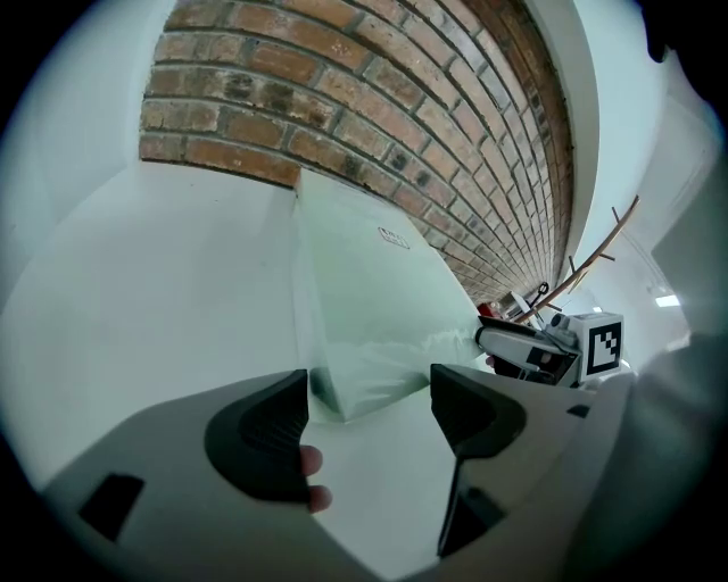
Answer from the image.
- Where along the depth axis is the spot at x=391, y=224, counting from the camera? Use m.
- 0.182 metres
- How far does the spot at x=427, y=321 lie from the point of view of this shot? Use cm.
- 12.3 centimetres
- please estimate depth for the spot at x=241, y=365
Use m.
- 0.112 metres
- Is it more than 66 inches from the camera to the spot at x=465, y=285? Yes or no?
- No
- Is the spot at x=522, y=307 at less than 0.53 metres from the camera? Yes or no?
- No
